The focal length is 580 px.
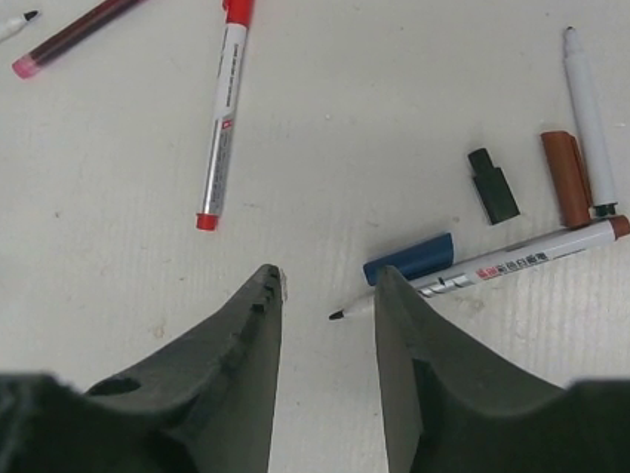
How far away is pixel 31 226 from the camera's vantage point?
1.002 ft

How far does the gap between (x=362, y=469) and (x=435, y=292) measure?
0.088 meters

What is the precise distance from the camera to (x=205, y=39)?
0.939ft

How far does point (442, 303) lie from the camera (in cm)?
26.0

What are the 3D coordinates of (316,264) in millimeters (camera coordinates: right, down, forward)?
(1, 13, 273)

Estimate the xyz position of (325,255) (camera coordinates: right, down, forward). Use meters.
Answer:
(0.005, 0.009, 0.272)

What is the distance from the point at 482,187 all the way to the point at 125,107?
0.182 metres

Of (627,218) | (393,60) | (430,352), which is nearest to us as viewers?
(430,352)

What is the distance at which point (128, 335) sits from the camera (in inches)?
11.54

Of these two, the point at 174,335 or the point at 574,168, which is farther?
the point at 174,335

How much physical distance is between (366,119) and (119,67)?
0.132 metres

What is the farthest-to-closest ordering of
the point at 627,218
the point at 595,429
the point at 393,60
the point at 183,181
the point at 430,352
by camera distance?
the point at 183,181 > the point at 393,60 > the point at 627,218 > the point at 430,352 > the point at 595,429

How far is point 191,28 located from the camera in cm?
28.8

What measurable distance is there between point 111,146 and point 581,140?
226 mm

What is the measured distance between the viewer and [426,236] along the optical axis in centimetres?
26.2

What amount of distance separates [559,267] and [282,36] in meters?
0.168

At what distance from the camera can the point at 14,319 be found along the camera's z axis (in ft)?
1.007

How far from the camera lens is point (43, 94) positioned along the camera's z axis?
30.5 centimetres

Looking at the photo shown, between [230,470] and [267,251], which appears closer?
[230,470]

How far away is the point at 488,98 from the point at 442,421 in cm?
22.1

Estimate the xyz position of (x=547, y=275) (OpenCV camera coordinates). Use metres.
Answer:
(0.102, 0.017, 0.251)

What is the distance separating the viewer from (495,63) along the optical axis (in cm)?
25.6

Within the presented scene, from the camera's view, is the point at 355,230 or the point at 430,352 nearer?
the point at 430,352
